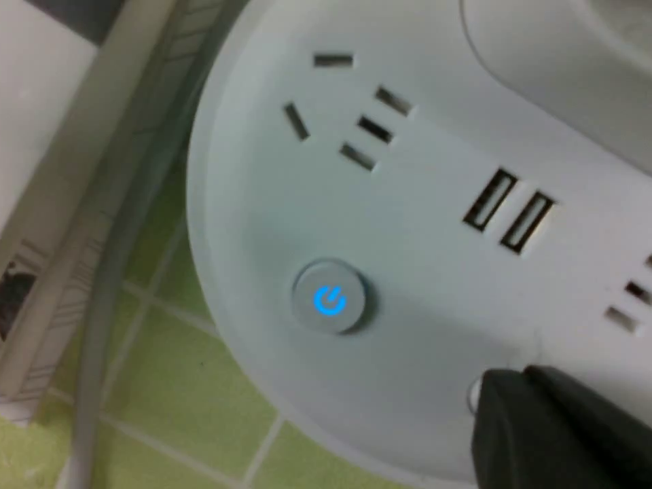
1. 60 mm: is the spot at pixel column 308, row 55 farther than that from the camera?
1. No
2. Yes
2
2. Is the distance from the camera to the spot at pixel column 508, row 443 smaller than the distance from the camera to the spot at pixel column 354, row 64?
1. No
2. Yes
2
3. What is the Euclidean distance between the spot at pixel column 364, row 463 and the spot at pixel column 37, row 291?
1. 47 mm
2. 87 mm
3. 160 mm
2
